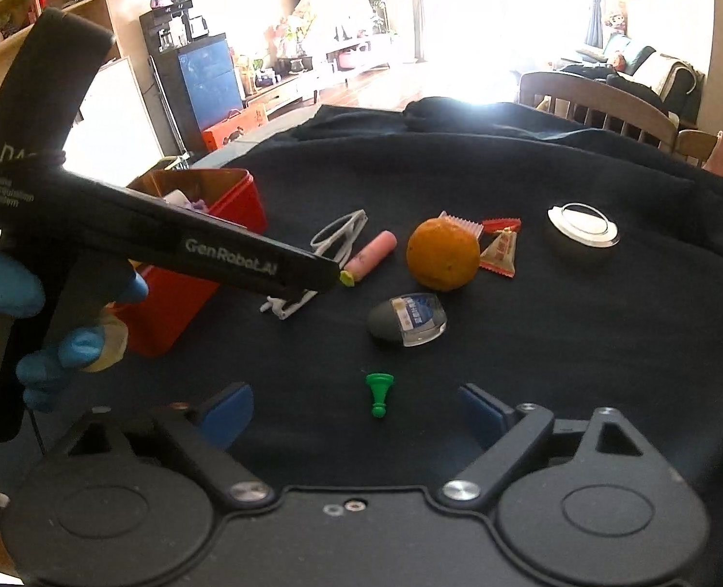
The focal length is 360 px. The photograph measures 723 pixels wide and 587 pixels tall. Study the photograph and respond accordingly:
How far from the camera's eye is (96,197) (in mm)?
94

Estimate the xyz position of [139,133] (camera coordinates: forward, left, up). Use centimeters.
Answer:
(165.3, 127.0, 93.4)

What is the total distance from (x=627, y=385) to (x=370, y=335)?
0.187 m

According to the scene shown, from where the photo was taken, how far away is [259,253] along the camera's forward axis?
134 mm

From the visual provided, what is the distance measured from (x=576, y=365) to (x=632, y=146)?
291mm

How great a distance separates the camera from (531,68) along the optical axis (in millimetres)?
1842

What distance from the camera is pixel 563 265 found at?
0.890 feet

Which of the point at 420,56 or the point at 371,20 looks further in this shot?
the point at 420,56

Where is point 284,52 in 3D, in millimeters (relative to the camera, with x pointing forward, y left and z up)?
(2641, 673, 2144)

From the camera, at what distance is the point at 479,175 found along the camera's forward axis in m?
0.340

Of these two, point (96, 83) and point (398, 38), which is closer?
point (96, 83)

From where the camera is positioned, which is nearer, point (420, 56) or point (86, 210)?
point (86, 210)

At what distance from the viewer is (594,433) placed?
0.070 metres

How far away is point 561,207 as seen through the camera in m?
0.308

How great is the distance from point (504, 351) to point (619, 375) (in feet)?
0.289

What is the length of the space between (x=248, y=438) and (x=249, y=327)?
3.59 inches

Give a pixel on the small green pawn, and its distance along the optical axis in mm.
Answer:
(378, 393), 208 mm

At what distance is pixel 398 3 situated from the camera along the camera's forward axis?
333.0 centimetres
